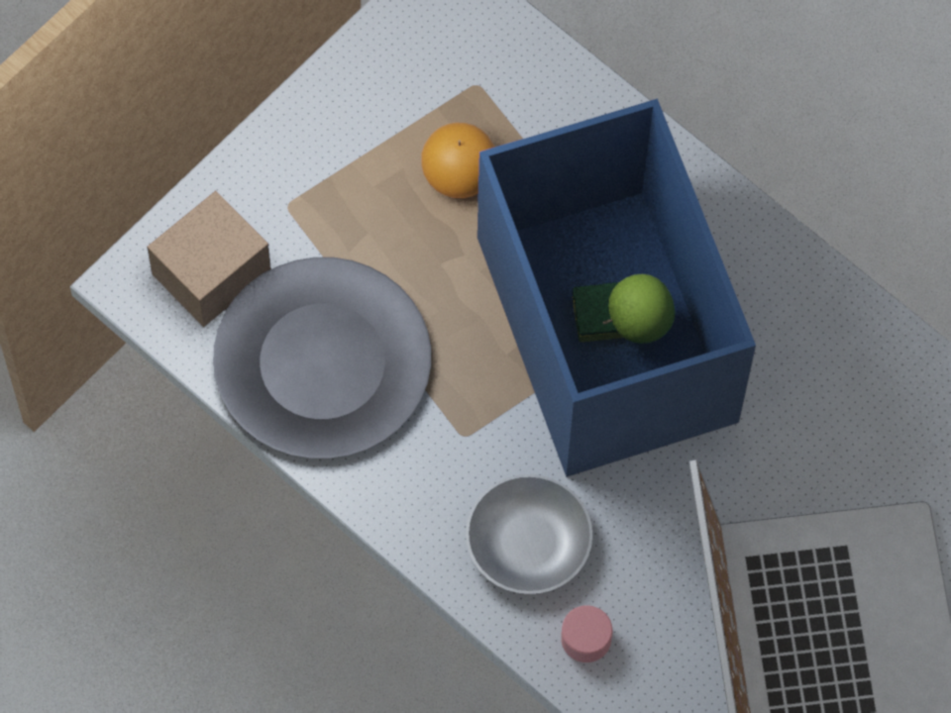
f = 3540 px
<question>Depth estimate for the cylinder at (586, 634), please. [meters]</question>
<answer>3.73</answer>
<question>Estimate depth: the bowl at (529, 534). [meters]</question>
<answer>3.80</answer>
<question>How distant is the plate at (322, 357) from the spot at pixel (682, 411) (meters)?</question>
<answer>0.41</answer>
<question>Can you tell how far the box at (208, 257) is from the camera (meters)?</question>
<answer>3.84</answer>
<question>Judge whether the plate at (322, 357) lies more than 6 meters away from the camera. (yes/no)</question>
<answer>no</answer>
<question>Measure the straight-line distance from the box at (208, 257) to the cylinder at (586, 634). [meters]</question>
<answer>0.58</answer>
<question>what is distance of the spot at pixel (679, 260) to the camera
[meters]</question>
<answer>3.87</answer>
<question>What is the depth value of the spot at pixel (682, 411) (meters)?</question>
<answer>3.76</answer>
